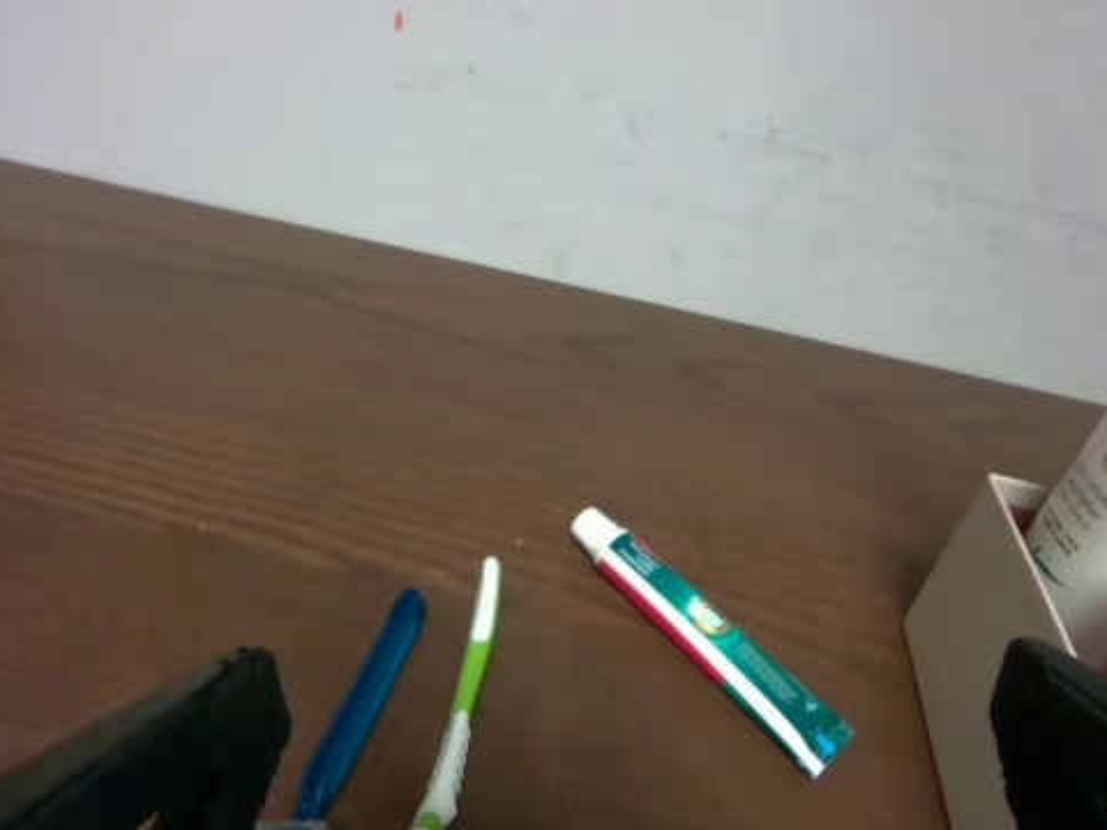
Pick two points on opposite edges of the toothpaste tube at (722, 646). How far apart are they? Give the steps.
Actual size ≈ 14.5 cm
Endpoints: (583, 511), (834, 755)
Size in the image = √((834 - 583)² + (755 - 511)²) = 350 px
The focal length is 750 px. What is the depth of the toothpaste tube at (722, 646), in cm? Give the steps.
Distance from the camera = focal length × actual size / size in the image = 750 × 14.5 / 350 = 31.1 cm
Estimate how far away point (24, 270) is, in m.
0.46
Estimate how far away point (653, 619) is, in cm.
32.0
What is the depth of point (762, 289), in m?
0.60
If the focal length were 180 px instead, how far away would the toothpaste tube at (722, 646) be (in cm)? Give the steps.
Distance from the camera = focal length × actual size / size in the image = 180 × 14.5 / 350 = 7.5 cm
